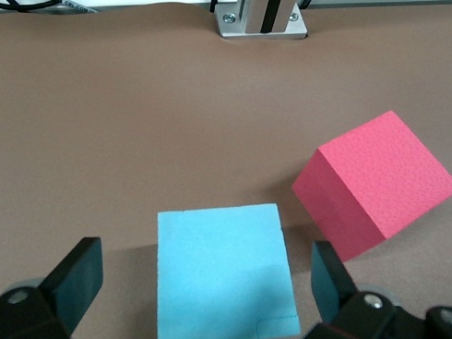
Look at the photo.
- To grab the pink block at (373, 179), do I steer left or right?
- Right
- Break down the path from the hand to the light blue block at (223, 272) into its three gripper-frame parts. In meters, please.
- Right 0.008 m, then down 0.006 m, then back 0.002 m
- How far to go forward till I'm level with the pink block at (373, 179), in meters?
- About 0.035 m
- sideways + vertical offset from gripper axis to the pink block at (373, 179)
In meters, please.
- Right 0.089 m, then up 0.028 m
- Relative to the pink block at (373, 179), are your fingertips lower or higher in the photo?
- Lower
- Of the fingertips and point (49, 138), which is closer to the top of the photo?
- Point (49, 138)
